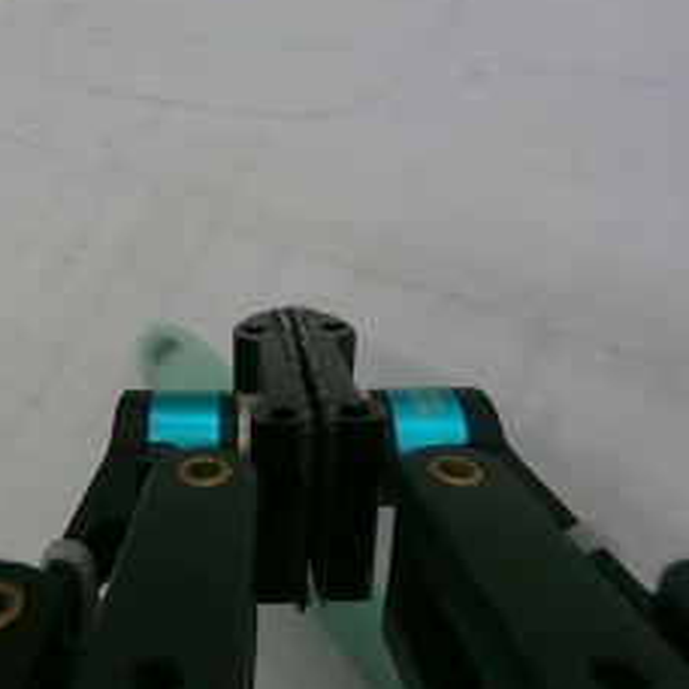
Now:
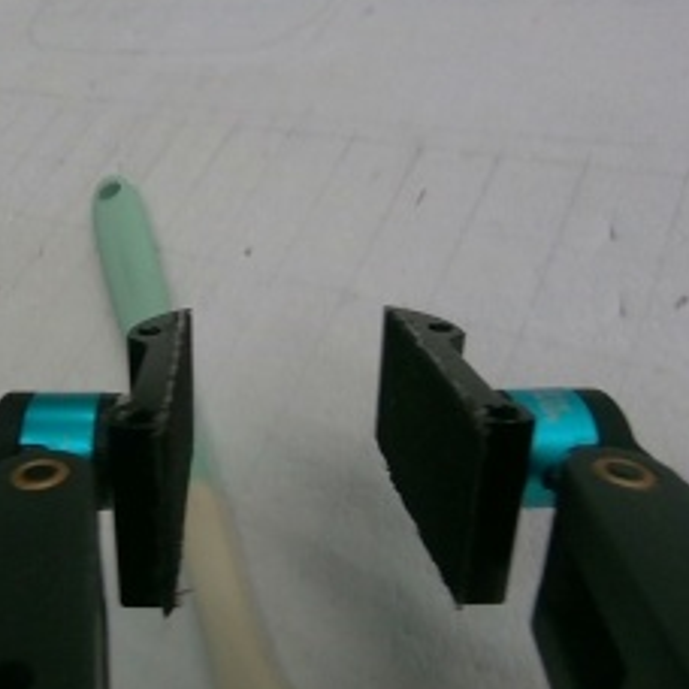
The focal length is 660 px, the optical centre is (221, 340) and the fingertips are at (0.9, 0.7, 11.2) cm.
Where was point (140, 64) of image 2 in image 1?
[169, 123]
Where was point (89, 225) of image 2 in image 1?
[100, 373]
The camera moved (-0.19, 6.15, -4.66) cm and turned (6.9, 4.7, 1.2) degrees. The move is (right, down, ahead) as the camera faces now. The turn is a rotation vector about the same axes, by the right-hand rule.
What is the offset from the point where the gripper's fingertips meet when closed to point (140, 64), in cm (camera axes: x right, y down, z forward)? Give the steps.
In image 1: (169, 123)
Lens distortion: small
Without the rotation = (169, 123) rotated by (-6.9, -4.7, -1.2) degrees = (113, 208)
Shift in y = 208 - 64 = 144 px
Pixels from centre = 208 - 340 = -132 px
Depth = (focal length * move down - pixels from centre * move ahead) / shift = (660 * 6.15 - (-132) * (-4.66)) / 144 = (4059 - 615.12) / 144 = 3443.88 / 144 = 23.9 cm
Right of the camera = (x - centre x) * depth / focal length = (140 - 221) * 23.9 / 660 = -2.9 cm
Down from the camera = (y - centre y) * depth / focal length = (64 - 340) * 23.9 / 660 = -10.0 cm
From the fingertips = (right, down, depth) - fingertips = (-2.9, -10.0, 23.9) - (0.9, 0.7, 11.2) = (-3.8, -10.7, 12.7) cm
Between the fingers? no
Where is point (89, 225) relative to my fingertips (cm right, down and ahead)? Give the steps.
In image 1: (100, 373)
Lens distortion: small
Without the rotation = (100, 373) rotated by (-6.9, -4.7, -1.2) degrees = (42, 458)
Shift in y = 458 - 225 = 233 px
Pixels from centre = 458 - 340 = 118 px
Depth = (focal length * move down - pixels from centre * move ahead) / shift = (660 * 6.15 - 118 * (-4.66)) / 233 = (4059 - (-549.88)) / 233 = 4608.88 / 233 = 19.8 cm
Right of the camera = (x - centre x) * depth / focal length = (89 - 221) * 19.8 / 660 = -4.0 cm
Down from the camera = (y - centre y) * depth / focal length = (225 - 340) * 19.8 / 660 = -3.5 cm
From the fingertips = (right, down, depth) - fingertips = (-4.0, -3.5, 19.8) - (0.9, 0.7, 11.2) = (-4.9, -4.2, 8.6) cm
Between the fingers? no
